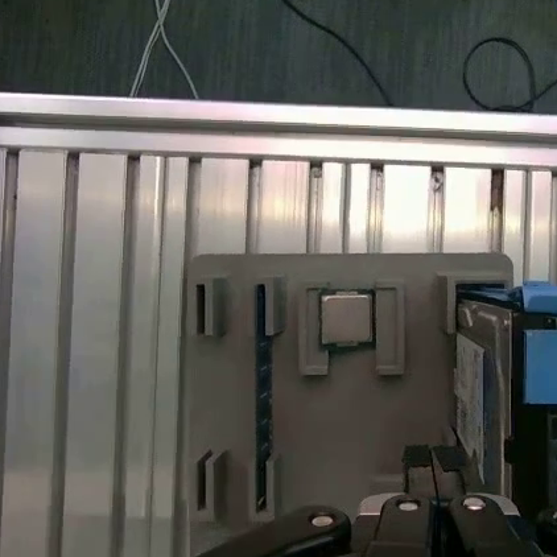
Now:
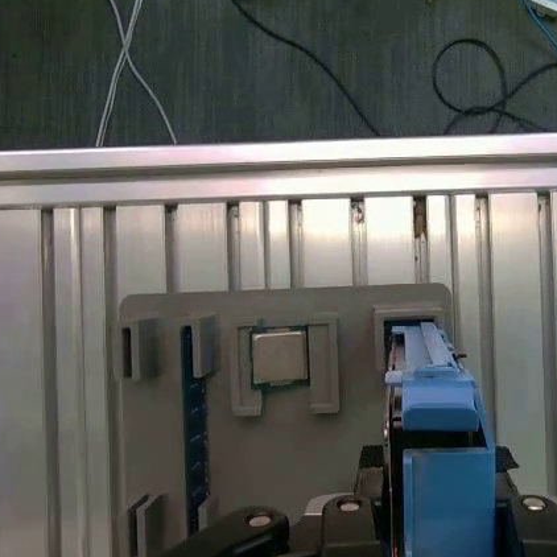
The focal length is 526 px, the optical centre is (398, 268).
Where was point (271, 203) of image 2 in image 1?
[353, 166]
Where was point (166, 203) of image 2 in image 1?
[251, 159]
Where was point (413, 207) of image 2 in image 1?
[491, 180]
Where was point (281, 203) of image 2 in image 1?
[364, 167]
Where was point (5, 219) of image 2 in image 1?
[92, 163]
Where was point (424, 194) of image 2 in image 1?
[502, 168]
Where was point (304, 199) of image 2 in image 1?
[386, 165]
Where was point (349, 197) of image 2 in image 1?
[430, 165]
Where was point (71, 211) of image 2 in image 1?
[157, 160]
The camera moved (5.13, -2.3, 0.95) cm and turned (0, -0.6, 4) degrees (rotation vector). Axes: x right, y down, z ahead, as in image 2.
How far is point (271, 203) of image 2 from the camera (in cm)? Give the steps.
Same point in image 1: (353, 166)
Lens distortion: small
With the camera's turn undone = (353, 166) rotated by (0, 0.6, -4) degrees = (352, 169)
Parallax in x = 352 - 271 = 81 px
Pixels from centre = 352 - 398 = -46 px
Depth = (focal length * move right - pixels from centre * move ahead) / parallax = (526 * 5.13 - (-46) * 0.95) / 81 = (2698.38 - (-43.7)) / 81 = 2742.08 / 81 = 33.9 cm
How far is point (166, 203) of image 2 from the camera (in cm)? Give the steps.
Same point in image 1: (251, 159)
Lens distortion: small
With the camera's turn undone = (251, 159) rotated by (0, 0.6, -4) degrees = (250, 170)
Parallax in x = 250 - 166 = 84 px
Pixels from centre = 250 - 398 = -148 px
Depth = (focal length * move right - pixels from centre * move ahead) / parallax = (526 * 5.13 - (-148) * 0.95) / 84 = (2698.38 - (-140.6)) / 84 = 2838.98 / 84 = 33.8 cm
